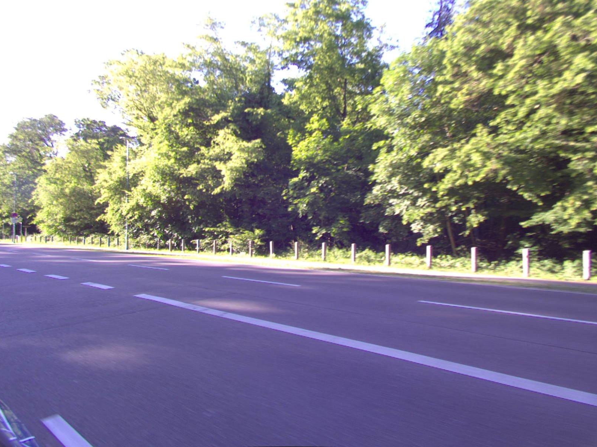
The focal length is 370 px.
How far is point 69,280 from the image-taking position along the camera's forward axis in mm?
10005

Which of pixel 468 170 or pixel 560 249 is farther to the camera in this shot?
pixel 560 249

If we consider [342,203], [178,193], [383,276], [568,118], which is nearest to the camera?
[383,276]

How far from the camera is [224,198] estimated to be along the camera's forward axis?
25847 mm

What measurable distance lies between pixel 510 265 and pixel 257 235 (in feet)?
41.9

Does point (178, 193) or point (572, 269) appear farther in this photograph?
point (178, 193)

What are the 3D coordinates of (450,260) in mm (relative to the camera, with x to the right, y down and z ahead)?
(6113, 1455, 15091)

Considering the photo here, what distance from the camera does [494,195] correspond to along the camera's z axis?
14.6 m

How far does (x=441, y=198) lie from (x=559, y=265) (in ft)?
14.6

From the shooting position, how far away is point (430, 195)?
560 inches

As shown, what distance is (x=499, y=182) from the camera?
13709 millimetres

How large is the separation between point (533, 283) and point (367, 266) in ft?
19.5

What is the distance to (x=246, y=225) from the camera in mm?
22034

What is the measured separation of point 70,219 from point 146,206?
1946 centimetres

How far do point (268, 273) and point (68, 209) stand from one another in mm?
31965

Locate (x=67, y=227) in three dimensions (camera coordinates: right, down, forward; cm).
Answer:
(-2548, 41, 4060)

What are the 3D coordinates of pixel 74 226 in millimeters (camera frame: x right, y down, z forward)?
(-25650, 360, 42218)

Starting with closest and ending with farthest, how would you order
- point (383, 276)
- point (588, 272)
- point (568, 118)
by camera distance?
1. point (383, 276)
2. point (568, 118)
3. point (588, 272)

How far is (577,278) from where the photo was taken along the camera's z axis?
1135 cm

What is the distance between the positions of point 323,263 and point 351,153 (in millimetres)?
6985

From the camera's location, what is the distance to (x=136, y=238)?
28279 millimetres

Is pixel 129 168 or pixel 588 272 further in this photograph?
pixel 129 168

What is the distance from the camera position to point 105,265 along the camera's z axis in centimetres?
1361
